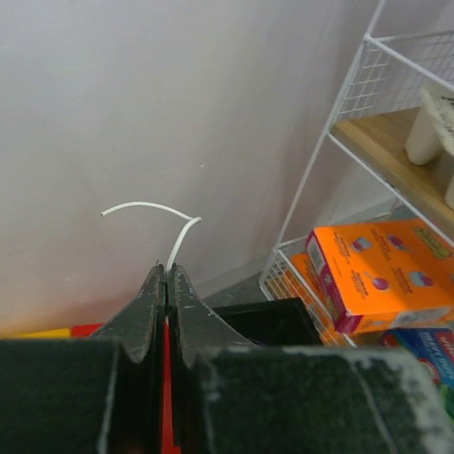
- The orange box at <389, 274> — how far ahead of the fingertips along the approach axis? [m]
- 0.112 metres
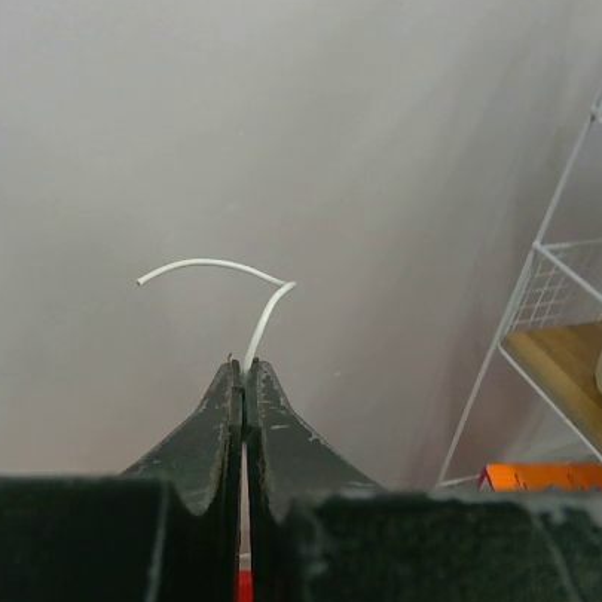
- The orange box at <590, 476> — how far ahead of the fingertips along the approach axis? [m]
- 0.101 metres
